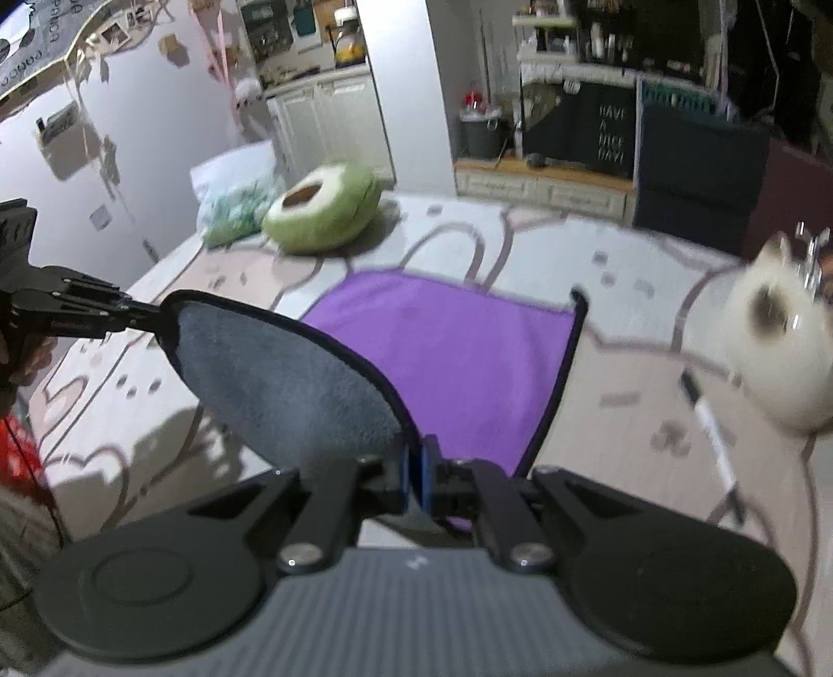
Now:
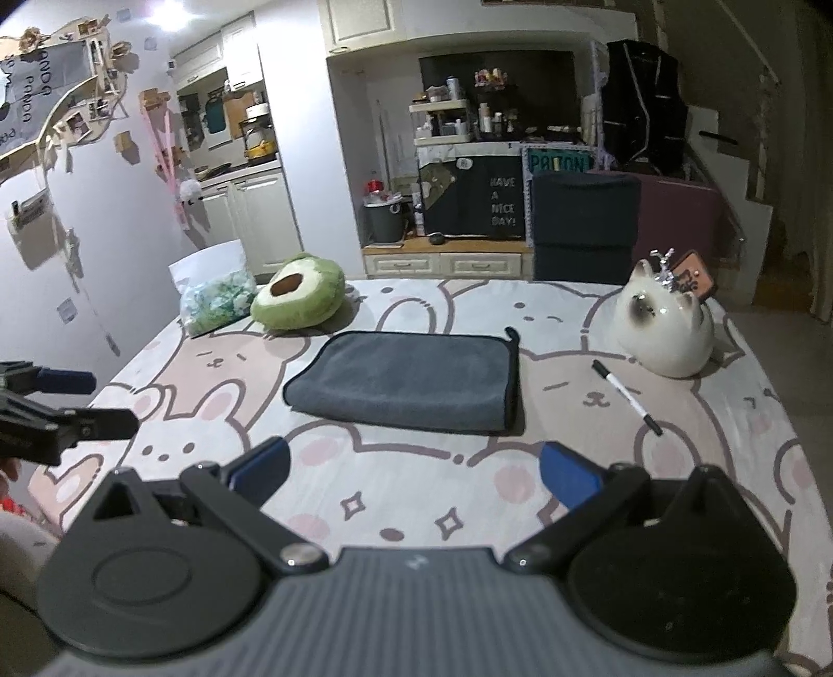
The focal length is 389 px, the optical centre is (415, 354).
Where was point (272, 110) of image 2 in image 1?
[360, 14]
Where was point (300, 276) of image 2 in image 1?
[318, 186]
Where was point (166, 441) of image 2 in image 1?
[140, 373]
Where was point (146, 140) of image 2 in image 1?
[195, 41]
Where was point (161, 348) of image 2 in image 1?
[178, 259]
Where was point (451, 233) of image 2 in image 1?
[551, 158]
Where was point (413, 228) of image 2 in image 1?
[511, 148]
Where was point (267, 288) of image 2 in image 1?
[282, 198]
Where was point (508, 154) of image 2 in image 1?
[621, 84]
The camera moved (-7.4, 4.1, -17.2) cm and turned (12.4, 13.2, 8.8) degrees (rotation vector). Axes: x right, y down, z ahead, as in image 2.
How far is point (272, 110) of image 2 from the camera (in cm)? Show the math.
Same point in image 1: (360, 14)
Lens distortion: too large to triangulate
Depth ≈ 195.1 cm
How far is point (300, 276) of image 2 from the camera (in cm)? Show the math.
Same point in image 1: (318, 186)
Lens distortion: too large to triangulate
Depth ≈ 67.1 cm
